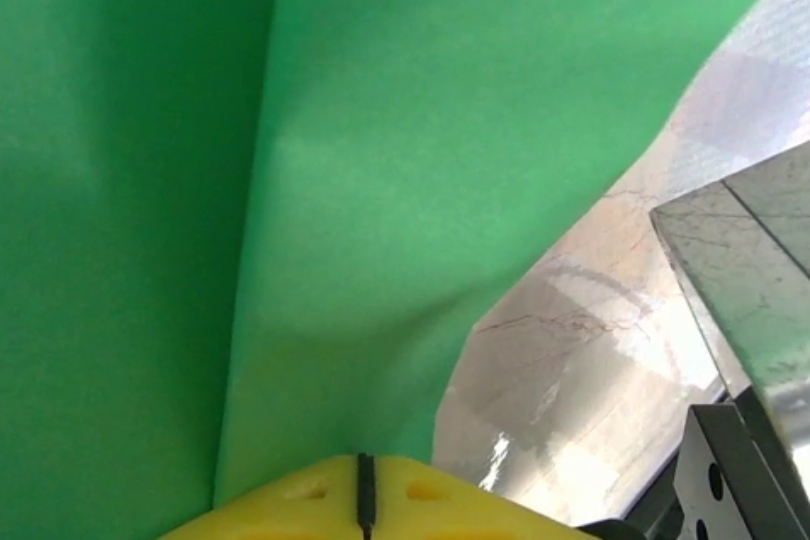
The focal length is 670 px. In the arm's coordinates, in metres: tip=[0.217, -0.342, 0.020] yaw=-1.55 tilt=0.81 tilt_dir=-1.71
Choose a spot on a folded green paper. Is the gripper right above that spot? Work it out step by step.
Folded green paper: at (84, 174)
Going straight down, the gripper lands at: (347, 478)
Offset right in the image ≈ -0.026 m
Offset up in the image ≈ 0.058 m
Image right, in the arm's axes = (cos(yaw), sin(yaw)) = (cos(-1.55), sin(-1.55)) = (0.021, -1.000)
Image up, in the arm's axes = (-sin(yaw), cos(yaw)) = (1.000, 0.021)
Move = offset right × image right + offset up × image up = -0.026 × (0.021, -1.000) + 0.058 × (1.000, 0.021) = (0.057, 0.027) m
New position = tip + move = (0.217, -0.342) + (0.057, 0.027) = (0.274, -0.315) m
Length of the move = √(0.057² + 0.027²) = 0.063 m
Lined up (within 0.02 m)? 0.063 ≥ 0.02, so no
